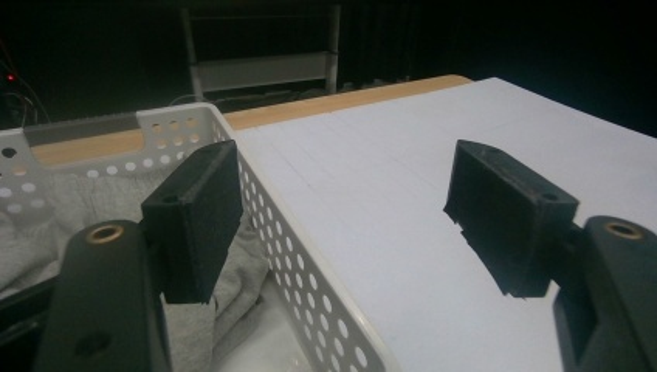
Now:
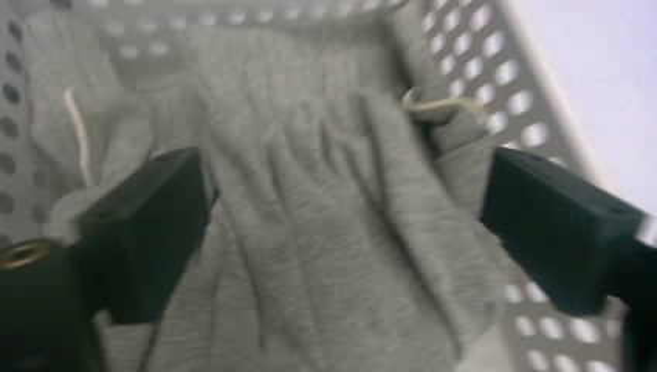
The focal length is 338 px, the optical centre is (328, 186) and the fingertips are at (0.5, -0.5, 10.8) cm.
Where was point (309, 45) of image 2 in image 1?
[142, 182]
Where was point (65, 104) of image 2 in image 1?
out of view
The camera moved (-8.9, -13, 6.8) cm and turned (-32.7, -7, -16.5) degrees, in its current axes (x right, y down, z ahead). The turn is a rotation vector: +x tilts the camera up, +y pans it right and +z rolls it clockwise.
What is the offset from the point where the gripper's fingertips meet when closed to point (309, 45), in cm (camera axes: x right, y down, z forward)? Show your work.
In image 1: (142, 182)
Lens distortion: small
With the camera's turn undone = (142, 182) rotated by (32.7, 7, 16.5) degrees = (197, -89)
Disparity in y = -89 - 45 = -134 px
Pixels from centre = -89 - 186 = -275 px
Depth = (focal length * move down - pixels from centre * move ahead) / disparity = (338 * (-13) - (-275) * 6.8) / (-134) = (-4394 - (-1870)) / (-134) = -2524 / (-134) = 18.8 cm
Right of the camera = (x - centre x) * depth / focal length = (309 - 328) * 18.8 / 338 = -1.1 cm
Down from the camera = (y - centre y) * depth / focal length = (45 - 186) * 18.8 / 338 = -7.8 cm
From the fingertips = (right, down, depth) - fingertips = (-1.1, -7.8, 18.8) - (0.5, -0.5, 10.8) = (-1.6, -7.3, 8.0) cm
Would closing now pinch that exact spot? no
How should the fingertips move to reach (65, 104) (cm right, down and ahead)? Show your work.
In image 1: out of view, so can't triangulate
Depth: about 12.5 cm
Right of the camera: about -9.9 cm
Down from the camera: about -3.1 cm
From the fingertips = (right, down, depth) - fingertips = (-9.9, -3.1, 12.5) - (0.5, -0.5, 10.8) = (-10.4, -2.6, 1.7) cm
Would closing now pinch that exact spot? no
